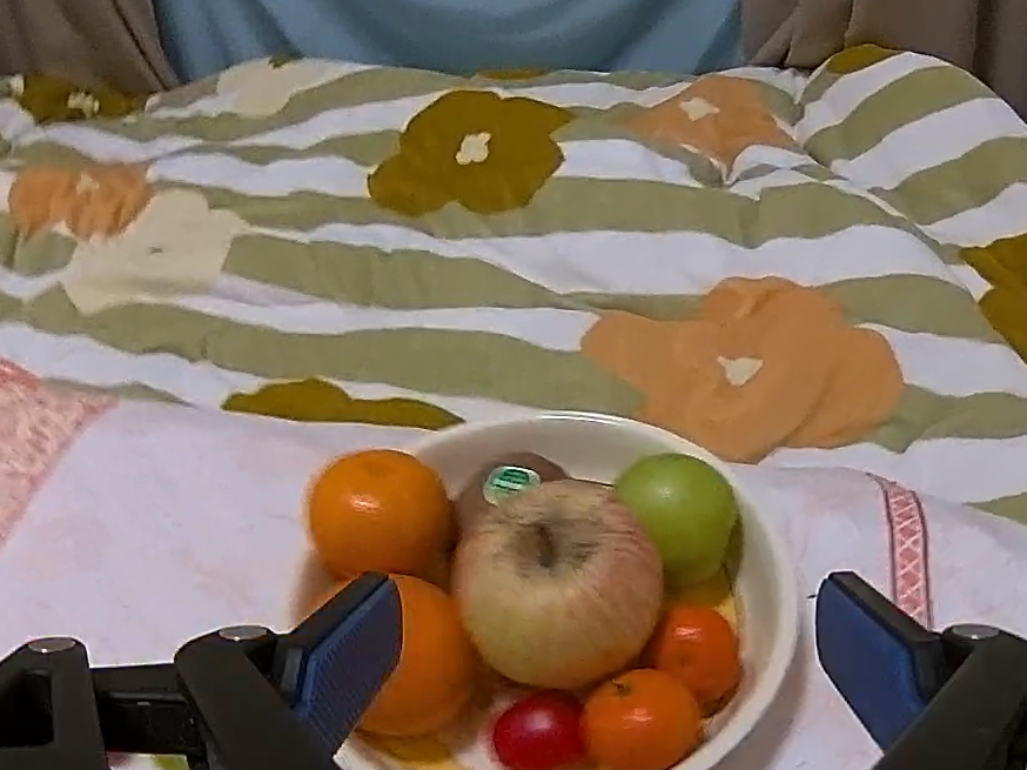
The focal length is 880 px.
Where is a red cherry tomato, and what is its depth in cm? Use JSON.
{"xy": [539, 731], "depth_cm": 28.6}
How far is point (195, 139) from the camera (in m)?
1.210
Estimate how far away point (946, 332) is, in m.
0.753
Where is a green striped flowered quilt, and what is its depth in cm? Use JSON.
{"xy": [846, 263], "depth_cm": 82.6}
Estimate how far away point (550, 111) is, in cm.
105.0
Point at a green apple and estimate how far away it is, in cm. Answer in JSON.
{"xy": [683, 502], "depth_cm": 33.5}
